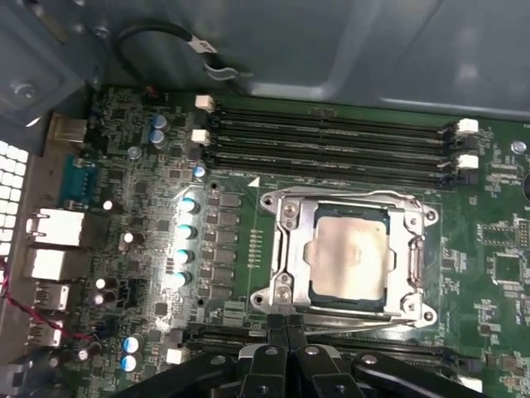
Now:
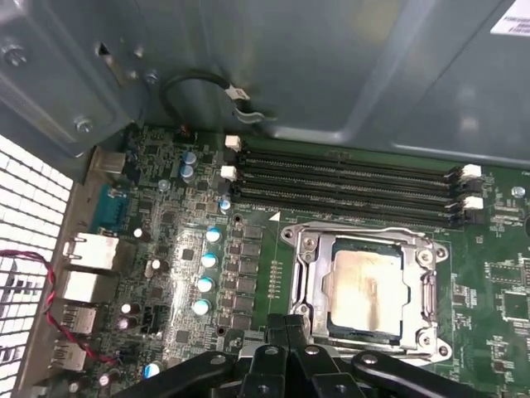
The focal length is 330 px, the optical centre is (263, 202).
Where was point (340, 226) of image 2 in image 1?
[324, 191]
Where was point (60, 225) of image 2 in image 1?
[18, 202]
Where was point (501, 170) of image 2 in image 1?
[501, 123]
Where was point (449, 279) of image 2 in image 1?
[438, 243]
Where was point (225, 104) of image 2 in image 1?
[193, 59]
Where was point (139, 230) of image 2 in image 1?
[109, 203]
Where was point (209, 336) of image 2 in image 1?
[188, 307]
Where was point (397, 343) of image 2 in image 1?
[381, 310]
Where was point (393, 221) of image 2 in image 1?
[380, 184]
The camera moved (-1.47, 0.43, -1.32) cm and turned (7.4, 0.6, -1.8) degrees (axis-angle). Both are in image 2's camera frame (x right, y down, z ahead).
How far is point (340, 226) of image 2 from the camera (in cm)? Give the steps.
Same point in image 1: (324, 191)
Lens distortion: small
Corrected for the turn = (324, 191) rotated by (-7.4, -0.6, 1.8) degrees = (320, 236)
Disparity in x = 320 - 340 = -20 px
Pixels from centre = 320 - 263 = 57 px
Depth = (focal length * move right - pixels from centre * move ahead) / disparity = (330 * (-1.47) - 57 * (-1.32)) / (-20) = (-485.1 - (-75.24)) / (-20) = -409.86 / (-20) = 20.5 cm
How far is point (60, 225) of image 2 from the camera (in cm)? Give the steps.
Same point in image 1: (18, 202)
Lens distortion: small
Corrected for the turn = (18, 202) rotated by (-7.4, -0.6, 1.8) degrees = (10, 237)
Disparity in x = 10 - 60 = -50 px
Pixels from centre = 10 - 263 = -253 px
Depth = (focal length * move right - pixels from centre * move ahead) / disparity = (330 * (-1.47) - (-253) * (-1.32)) / (-50) = (-485.1 - 333.96) / (-50) = -819.06 / (-50) = 16.4 cm
